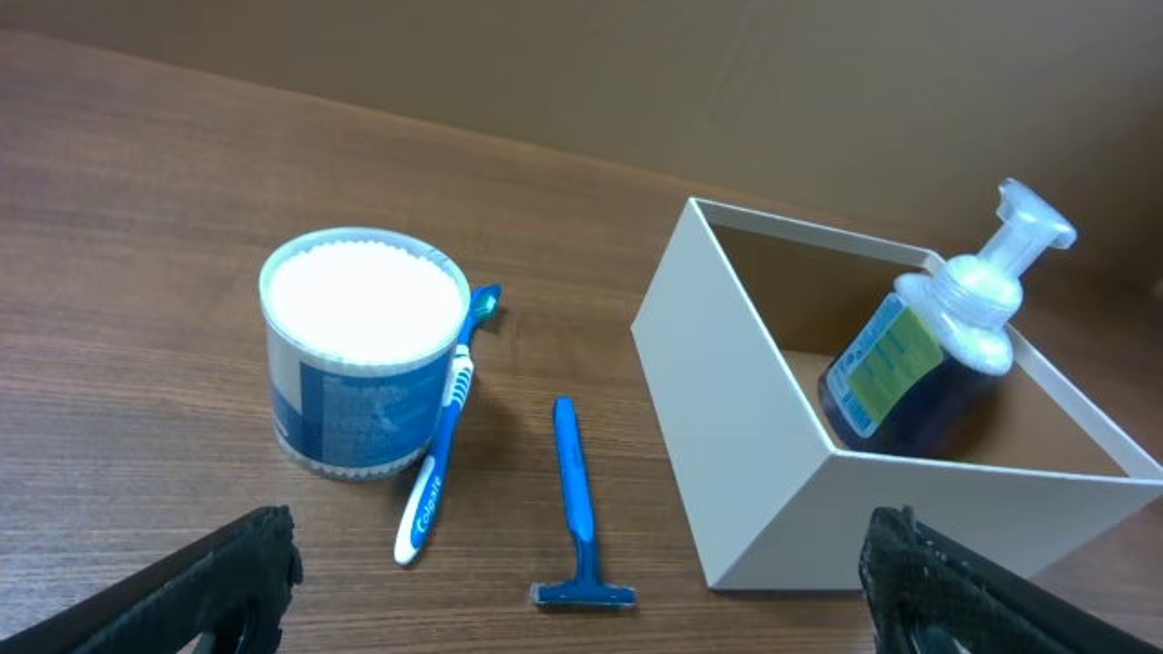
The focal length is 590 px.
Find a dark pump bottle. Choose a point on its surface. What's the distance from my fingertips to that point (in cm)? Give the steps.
Where the fingertips would meet: at (577, 537), depth ≈ 9.5 cm
Dark pump bottle: at (927, 360), depth ≈ 31.7 cm
Forward = object depth - fingertip depth = 31.7 - 9.5 = 22.2 cm
Right of the fingertips ≈ 18.7 cm
Down from the fingertips ≈ -1.6 cm
Straight-line distance = √(forward² + right² + down²) = √(22.2² + 18.7² + (-1.6)²) = 29.1 cm
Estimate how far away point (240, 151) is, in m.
0.428
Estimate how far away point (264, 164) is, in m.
0.425
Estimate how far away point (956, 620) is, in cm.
7.2
